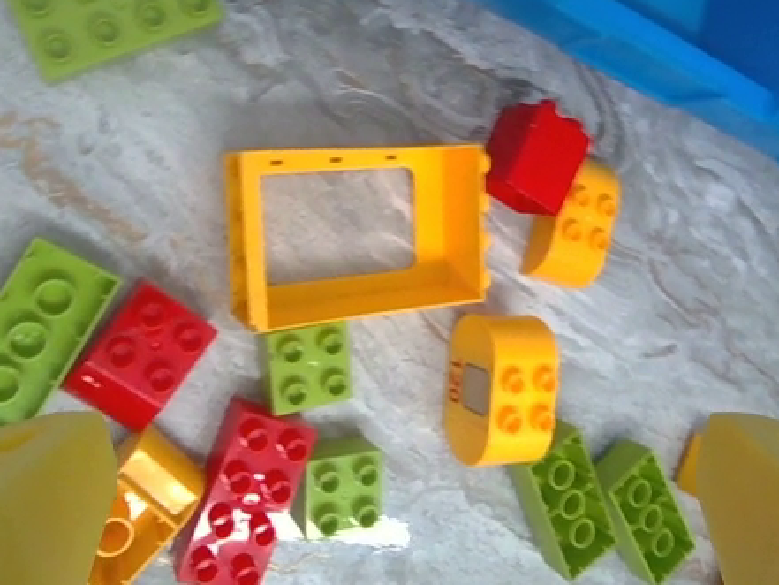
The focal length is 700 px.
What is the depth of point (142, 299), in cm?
23.8
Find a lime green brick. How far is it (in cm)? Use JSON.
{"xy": [654, 538], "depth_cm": 33.6}
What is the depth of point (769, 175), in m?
0.400
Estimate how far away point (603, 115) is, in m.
0.346
